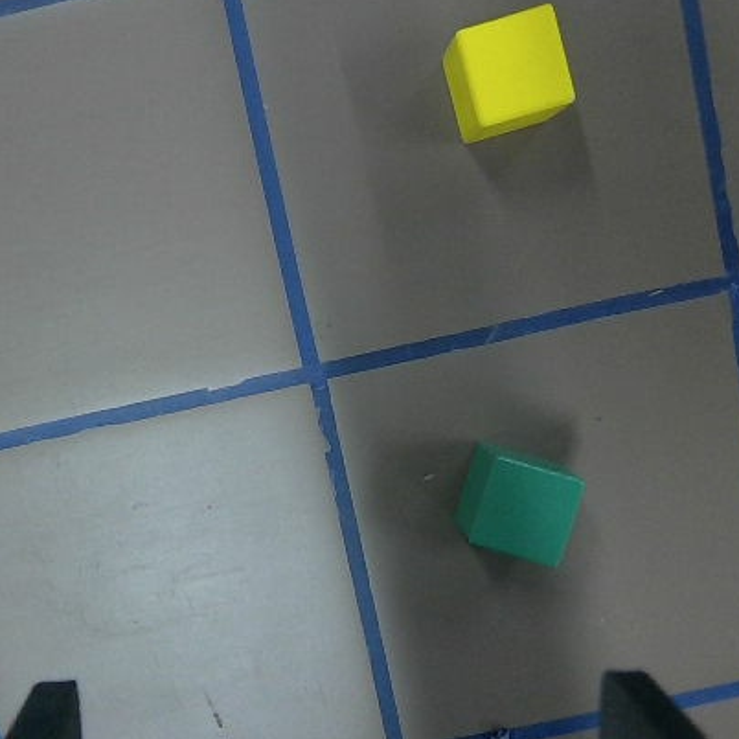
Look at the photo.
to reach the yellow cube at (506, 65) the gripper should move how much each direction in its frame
right by 0.106 m, up by 0.190 m and forward by 0.284 m
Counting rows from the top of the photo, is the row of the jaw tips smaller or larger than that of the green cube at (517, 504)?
larger
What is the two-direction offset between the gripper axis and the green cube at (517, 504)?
right by 0.120 m and down by 0.035 m
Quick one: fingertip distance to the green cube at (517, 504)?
0.315 m
